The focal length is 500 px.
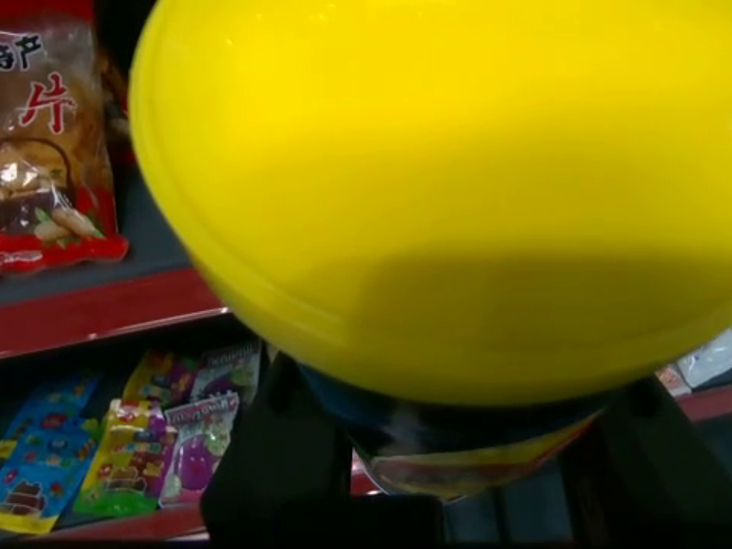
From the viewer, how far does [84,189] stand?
16.04 inches

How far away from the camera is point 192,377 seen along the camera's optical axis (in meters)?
0.814

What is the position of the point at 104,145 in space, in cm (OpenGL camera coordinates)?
(-22.1, 10.9, -44.4)

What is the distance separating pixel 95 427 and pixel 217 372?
196mm

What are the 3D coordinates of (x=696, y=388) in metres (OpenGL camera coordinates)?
(0.464, -0.160, -0.656)

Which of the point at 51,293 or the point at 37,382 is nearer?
the point at 51,293

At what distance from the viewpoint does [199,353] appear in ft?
2.793

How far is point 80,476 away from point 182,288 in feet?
1.774

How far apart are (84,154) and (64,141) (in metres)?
0.016

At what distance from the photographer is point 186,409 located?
29.43 inches

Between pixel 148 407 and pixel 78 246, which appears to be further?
pixel 148 407

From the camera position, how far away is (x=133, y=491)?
2.306ft

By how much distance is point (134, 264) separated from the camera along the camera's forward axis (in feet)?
1.288

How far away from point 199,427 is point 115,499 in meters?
0.141

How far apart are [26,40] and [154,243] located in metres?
0.199

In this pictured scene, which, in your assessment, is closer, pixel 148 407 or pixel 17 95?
pixel 17 95

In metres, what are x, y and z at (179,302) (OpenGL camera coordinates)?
(-0.137, -0.021, -0.382)

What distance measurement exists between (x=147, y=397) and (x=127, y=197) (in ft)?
1.462

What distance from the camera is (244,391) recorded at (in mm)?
772

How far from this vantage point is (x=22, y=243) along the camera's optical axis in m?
0.397

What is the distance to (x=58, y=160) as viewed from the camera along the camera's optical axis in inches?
15.78
